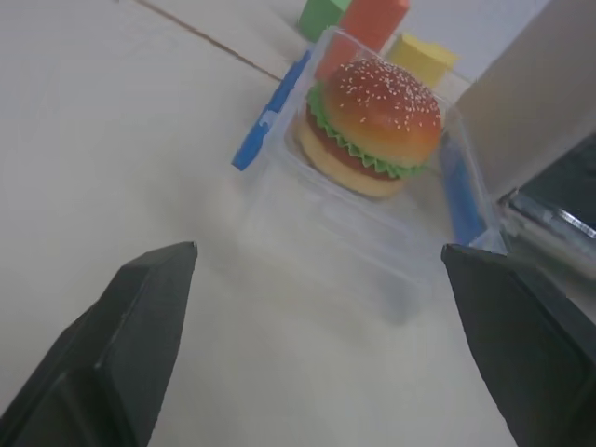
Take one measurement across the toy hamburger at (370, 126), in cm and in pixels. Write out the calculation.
Actual size ≈ 8.7 cm
Opposite edges: (312, 87), (424, 162)
Size in the image = √((424 - 312)² + (162 - 87)²) = 135 px
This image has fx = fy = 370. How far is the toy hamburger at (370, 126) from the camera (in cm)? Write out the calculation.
Distance from the camera = focal length · actual size / size in the image = 370 · 8.7 / 135 = 23.8 cm
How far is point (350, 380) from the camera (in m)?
0.151
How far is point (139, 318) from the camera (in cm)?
6.6
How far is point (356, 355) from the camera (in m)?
0.160
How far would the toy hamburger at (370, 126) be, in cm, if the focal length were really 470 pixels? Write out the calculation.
Distance from the camera = focal length · actual size / size in the image = 470 · 8.7 / 135 = 30.3 cm
